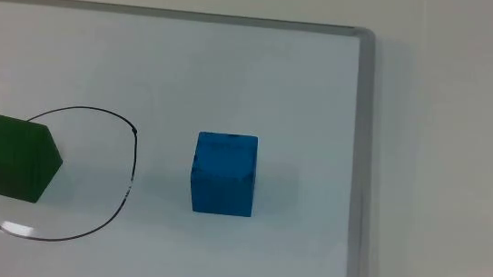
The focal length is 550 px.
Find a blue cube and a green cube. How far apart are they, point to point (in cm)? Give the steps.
Blue cube: at (226, 158), depth ≈ 44.4 cm
Green cube: at (14, 159), depth ≈ 44.8 cm
Difference across the image ≈ 17.1 cm
Depth difference = 44.8 - 44.4 = 0.4 cm
Total distance = √(difference across the image² + depth difference²) = √(17.1² + 0.4²) = 17.1 cm
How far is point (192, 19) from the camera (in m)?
0.66
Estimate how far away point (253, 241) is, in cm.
45.5
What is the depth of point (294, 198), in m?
0.48
